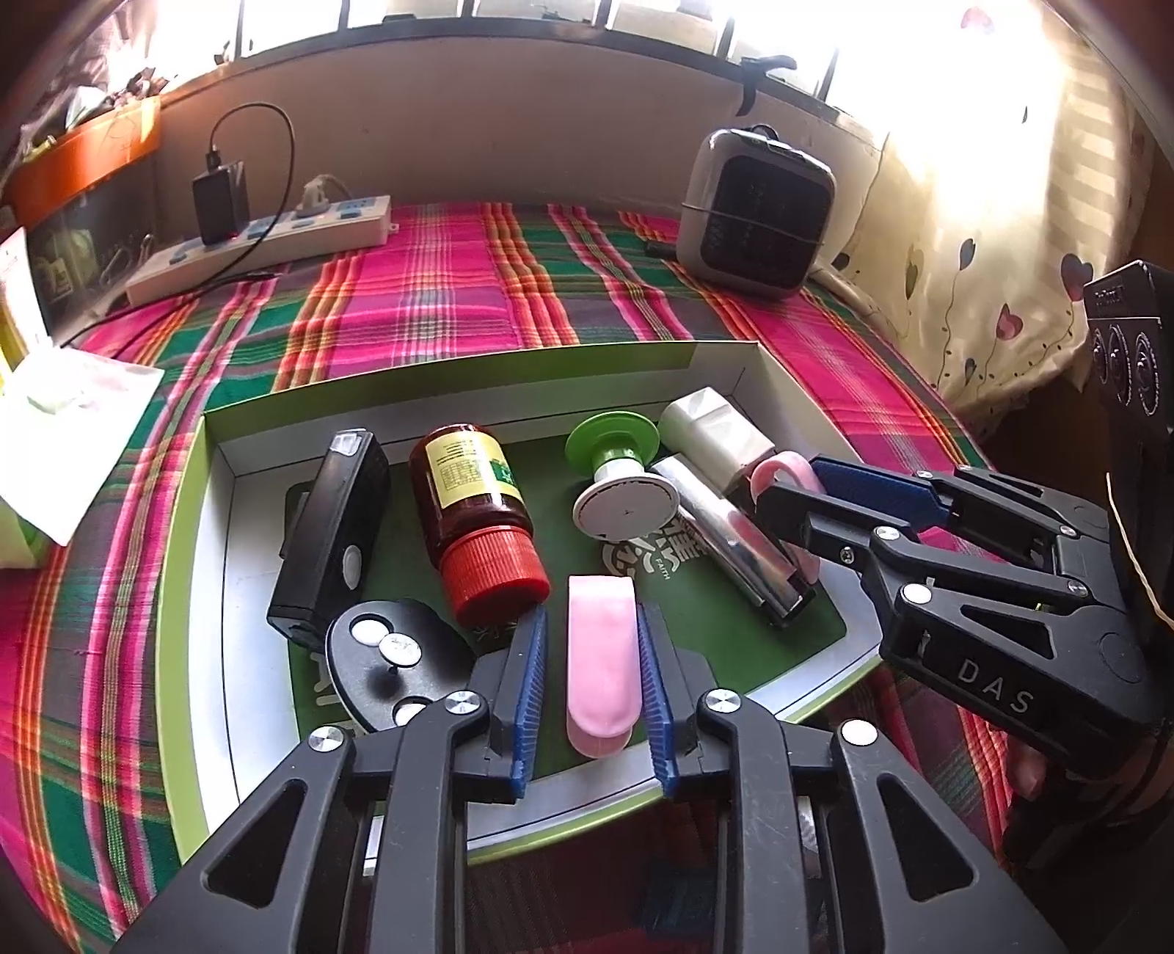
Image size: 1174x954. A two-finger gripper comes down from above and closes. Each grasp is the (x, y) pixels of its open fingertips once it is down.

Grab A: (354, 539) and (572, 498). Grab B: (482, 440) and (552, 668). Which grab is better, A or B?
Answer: B

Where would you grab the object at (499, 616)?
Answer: [[402, 556], [541, 524]]

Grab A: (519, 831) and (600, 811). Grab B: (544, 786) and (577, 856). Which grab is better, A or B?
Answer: B

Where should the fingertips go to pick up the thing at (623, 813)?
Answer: [[534, 776], [572, 868]]

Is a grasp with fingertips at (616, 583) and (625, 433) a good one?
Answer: Yes

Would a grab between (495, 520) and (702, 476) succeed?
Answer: No

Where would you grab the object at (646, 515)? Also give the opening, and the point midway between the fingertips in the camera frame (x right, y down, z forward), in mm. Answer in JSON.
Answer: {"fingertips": [[529, 489], [681, 474]], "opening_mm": 59, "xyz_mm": [9, -6, 163]}

